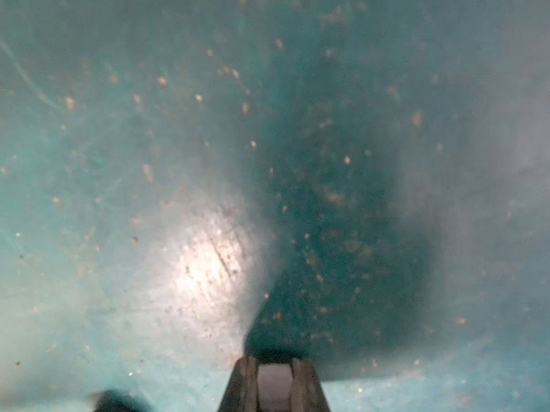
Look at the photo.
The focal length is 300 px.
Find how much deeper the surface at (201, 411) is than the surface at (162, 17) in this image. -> 4.7 centimetres behind.
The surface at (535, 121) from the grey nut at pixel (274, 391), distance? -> About 8.4 centimetres.
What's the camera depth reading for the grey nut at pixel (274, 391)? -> I'd estimate 8.1 centimetres.
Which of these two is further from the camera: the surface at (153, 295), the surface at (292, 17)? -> The surface at (153, 295), by depth.
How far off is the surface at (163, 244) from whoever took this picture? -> Roughly 8.5 centimetres.
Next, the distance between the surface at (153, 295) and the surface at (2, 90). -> The distance is about 6.3 centimetres.
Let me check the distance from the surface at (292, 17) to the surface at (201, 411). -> Best guess: 12.0 centimetres.
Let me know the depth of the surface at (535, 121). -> The depth is 6.3 centimetres.
